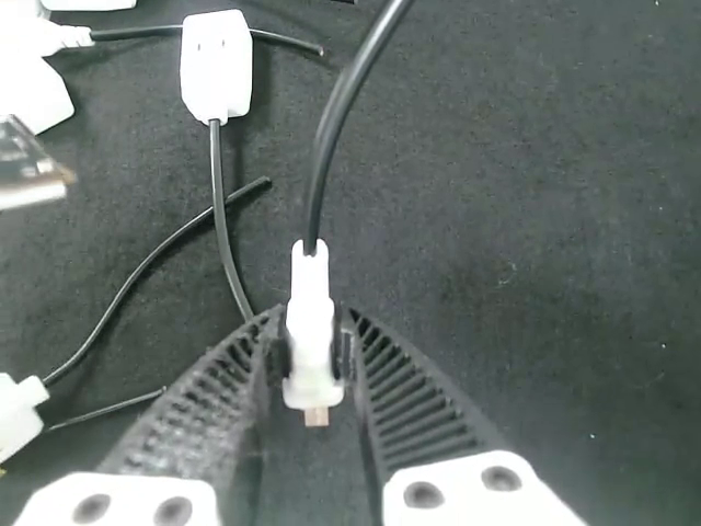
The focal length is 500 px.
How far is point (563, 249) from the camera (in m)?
0.195
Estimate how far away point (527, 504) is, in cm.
7.3
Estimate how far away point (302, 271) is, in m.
0.129
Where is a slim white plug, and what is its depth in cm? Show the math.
Pixel: (309, 330)
Opposite edges: (286, 332), (335, 332)
Size in pixels = 335 − 286 = 49 px
Actual size ≈ 1.2 cm
Distance from the camera = focal length × actual size / size in pixels = 500 × 1.2 / 49 = 12.2 cm
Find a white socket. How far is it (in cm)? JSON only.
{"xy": [216, 65], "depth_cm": 22.4}
